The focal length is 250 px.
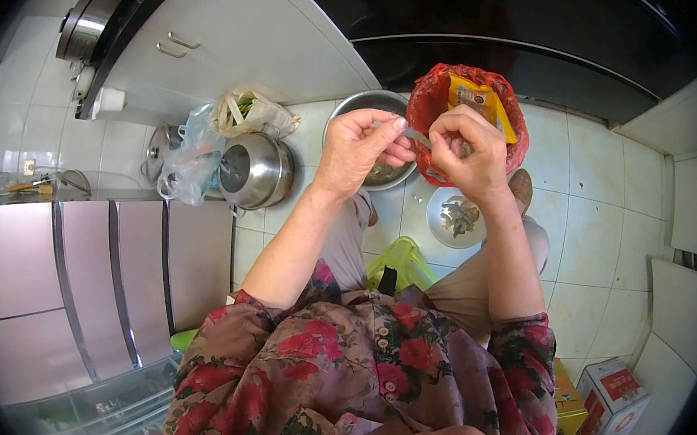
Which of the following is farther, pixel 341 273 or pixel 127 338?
pixel 127 338

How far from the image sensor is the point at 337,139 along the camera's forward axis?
0.844 feet

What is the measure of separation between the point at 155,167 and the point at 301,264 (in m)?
1.141

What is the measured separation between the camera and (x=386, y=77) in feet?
2.569

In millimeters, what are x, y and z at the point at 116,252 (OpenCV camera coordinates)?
(-777, 110, 567)

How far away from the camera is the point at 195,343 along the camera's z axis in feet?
0.793

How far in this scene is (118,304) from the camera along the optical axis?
1.903ft

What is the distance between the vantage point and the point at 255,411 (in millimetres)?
159

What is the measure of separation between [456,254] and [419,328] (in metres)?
0.598

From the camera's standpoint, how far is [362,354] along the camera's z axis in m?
0.252

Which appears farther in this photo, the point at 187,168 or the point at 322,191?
the point at 187,168

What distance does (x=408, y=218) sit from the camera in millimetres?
837

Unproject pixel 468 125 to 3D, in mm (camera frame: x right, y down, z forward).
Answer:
(115, -89, 210)

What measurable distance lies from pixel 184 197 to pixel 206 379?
75.0 cm

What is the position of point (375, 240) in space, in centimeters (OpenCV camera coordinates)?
(9.2, 8.0, 86.3)

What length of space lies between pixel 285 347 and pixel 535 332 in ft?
1.026

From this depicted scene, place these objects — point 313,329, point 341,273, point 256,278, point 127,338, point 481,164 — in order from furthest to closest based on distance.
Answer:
1. point 127,338
2. point 341,273
3. point 256,278
4. point 313,329
5. point 481,164

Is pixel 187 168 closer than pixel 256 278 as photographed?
No

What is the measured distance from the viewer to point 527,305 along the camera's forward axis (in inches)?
10.21

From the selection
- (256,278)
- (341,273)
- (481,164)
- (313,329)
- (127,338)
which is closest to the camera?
(481,164)

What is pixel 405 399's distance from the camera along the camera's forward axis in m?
0.204

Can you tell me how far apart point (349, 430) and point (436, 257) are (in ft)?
2.286

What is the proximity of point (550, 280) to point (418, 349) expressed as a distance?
698mm
